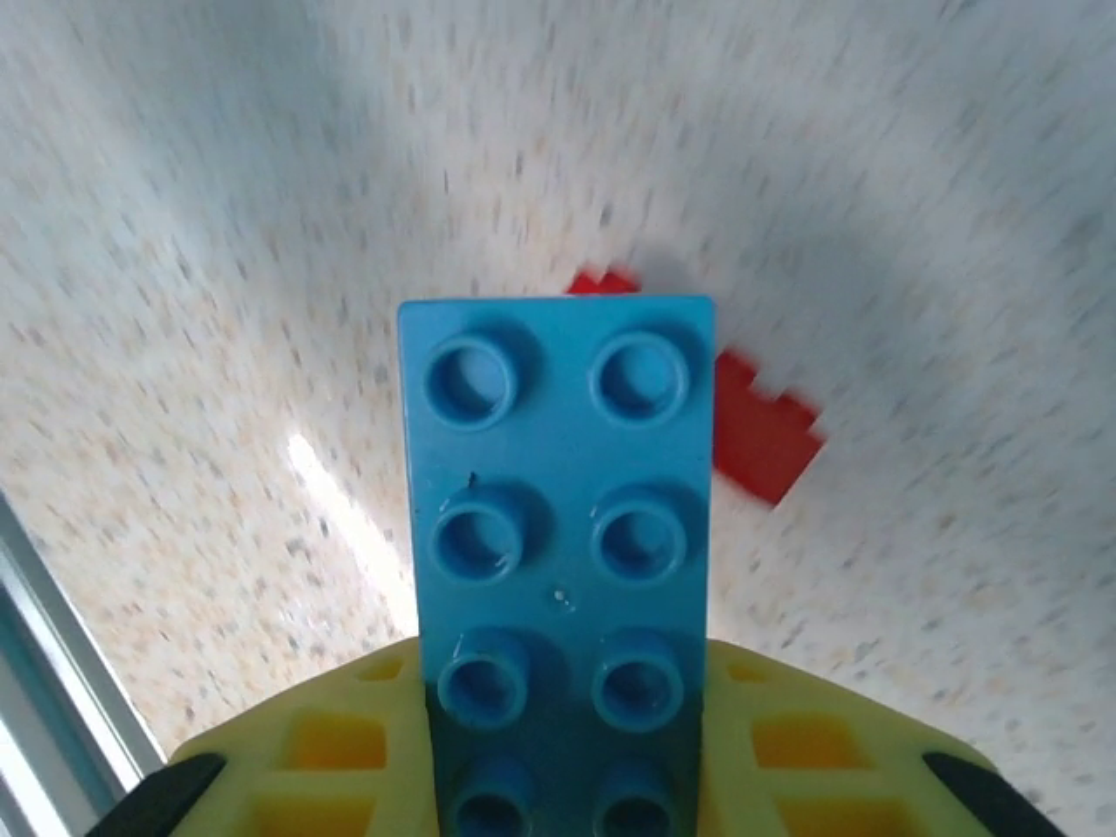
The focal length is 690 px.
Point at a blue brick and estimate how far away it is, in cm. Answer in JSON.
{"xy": [560, 414], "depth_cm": 6.8}
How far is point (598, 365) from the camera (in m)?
0.07
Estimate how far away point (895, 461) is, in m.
0.17
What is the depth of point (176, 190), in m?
0.20
